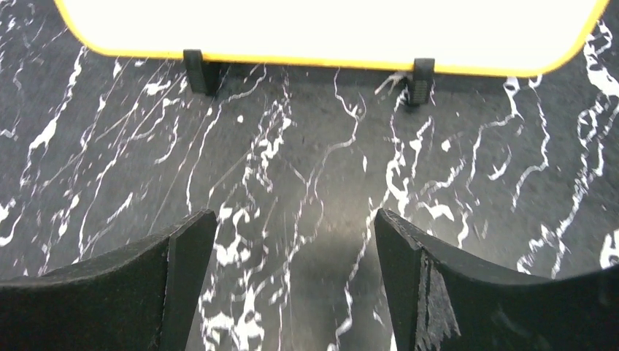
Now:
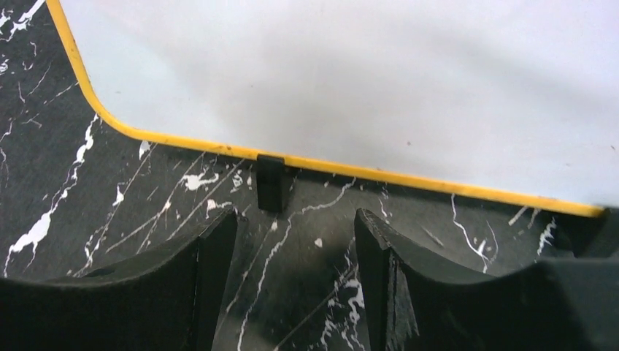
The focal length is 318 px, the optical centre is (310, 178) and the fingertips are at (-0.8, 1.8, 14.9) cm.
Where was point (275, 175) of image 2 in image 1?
[197, 62]
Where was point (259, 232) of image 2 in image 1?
[199, 116]
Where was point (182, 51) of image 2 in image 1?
out of view
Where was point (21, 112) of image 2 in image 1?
[27, 54]
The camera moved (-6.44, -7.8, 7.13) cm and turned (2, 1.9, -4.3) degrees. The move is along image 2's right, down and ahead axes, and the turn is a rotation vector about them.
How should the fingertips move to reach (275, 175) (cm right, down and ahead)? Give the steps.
In image 1: (197, 62)
Lens distortion: small
Corrected for the turn = (197, 62) rotated by (-2, -1.9, 4.3) degrees = (195, 65)
Parallax in y = 65 - 175 = -110 px
Pixels from centre = 65 - 178 = -113 px
Depth = (focal length * move down - pixels from centre * move ahead) / parallax = (318 * (-7.8) - (-113) * 7.13) / (-110) = (-2480.4 - (-805.69)) / (-110) = -1674.71 / (-110) = 15.2 cm
Right of the camera = (x - centre x) * depth / focal length = (275 - 310) * 15.2 / 318 = -1.7 cm
Down from the camera = (y - centre y) * depth / focal length = (175 - 178) * 15.2 / 318 = -0.1 cm
Offset = (right, down, depth) - fingertips = (-1.7, -0.1, 15.2) - (-0.8, 1.8, 14.9) = (-0.9, -1.9, 0.3) cm
Would closing now pinch that exact spot? no
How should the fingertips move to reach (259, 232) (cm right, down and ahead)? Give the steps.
In image 1: (199, 116)
Lens distortion: small
Corrected for the turn = (199, 116) rotated by (-2, -1.9, 4.3) degrees = (192, 118)
Parallax in y = 118 - 232 = -114 px
Pixels from centre = 118 - 178 = -60 px
Depth = (focal length * move down - pixels from centre * move ahead) / parallax = (318 * (-7.8) - (-60) * 7.13) / (-114) = (-2480.4 - (-427.8)) / (-114) = -2052.6 / (-114) = 18.0 cm
Right of the camera = (x - centre x) * depth / focal length = (259 - 310) * 18.0 / 318 = -2.9 cm
Down from the camera = (y - centre y) * depth / focal length = (232 - 178) * 18.0 / 318 = 3.1 cm
Offset = (right, down, depth) - fingertips = (-2.9, 3.1, 18.0) - (-0.8, 1.8, 14.9) = (-2.1, 1.3, 3.1) cm
Would closing now pinch that exact spot? no
